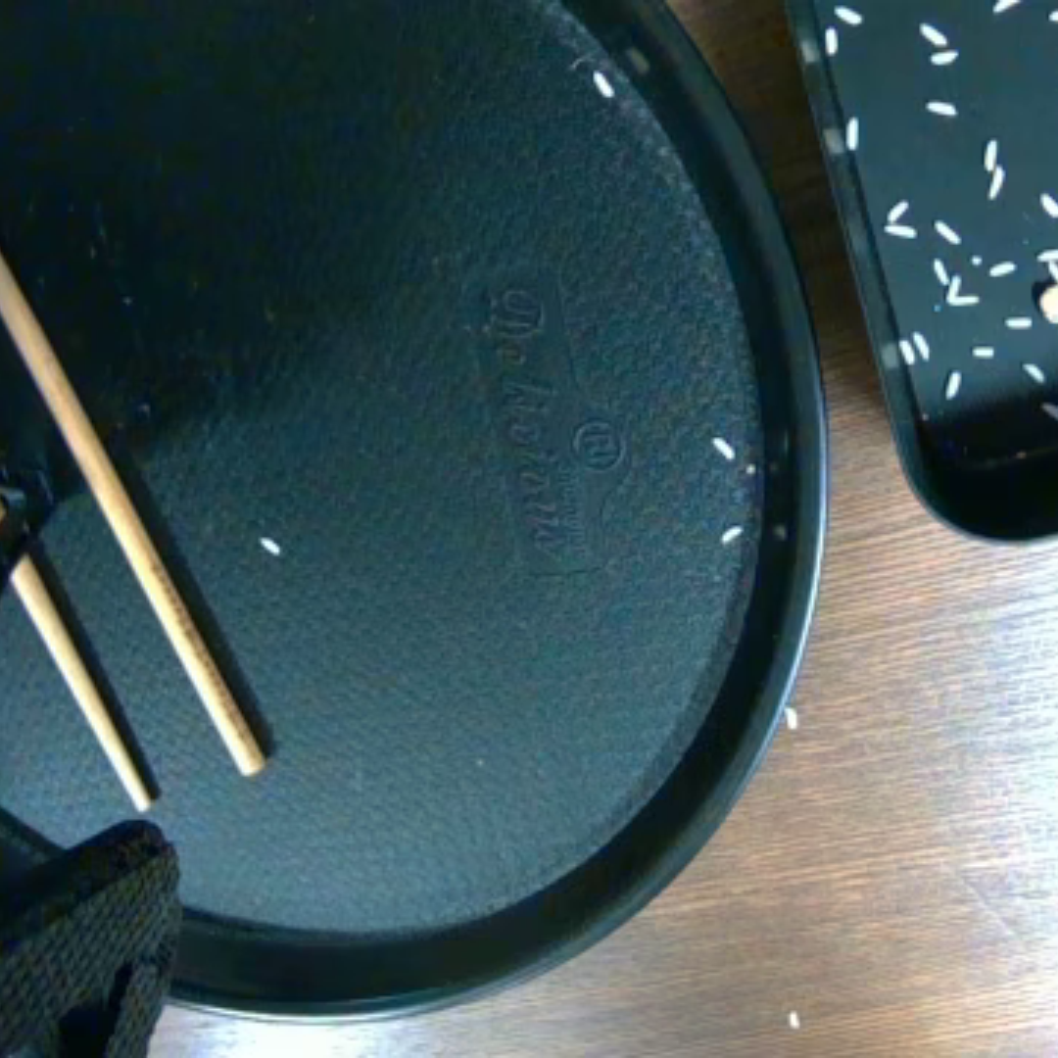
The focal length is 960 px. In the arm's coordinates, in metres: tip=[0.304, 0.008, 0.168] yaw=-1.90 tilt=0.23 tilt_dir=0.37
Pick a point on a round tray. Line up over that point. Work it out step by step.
Round tray: pixel (386, 224)
Going straight down, the gripper lands at: (724, 498)
Gap right in the picture ≈ -0.092 m
Gap up in the picture ≈ 0.072 m
Picture right, in the arm's axes = (cos(yaw), sin(yaw)) = (cos(-1.90), sin(-1.90)) = (-0.323, -0.946)
Picture up, in the arm's axes = (-sin(yaw), cos(yaw)) = (0.946, -0.323)
Move = gap right * picture right + gap up * picture up = -0.092 * (-0.323, -0.946) + 0.072 * (0.946, -0.323) = (0.098, 0.064) m
Target = tip + move = (0.304, 0.008) + (0.098, 0.064) = (0.402, 0.072) m
Distance to move = sqrt(0.098^2 + 0.064^2) = 0.117 m
Already lined up (within 0.02 m)? 0.117 >= 0.02, so no
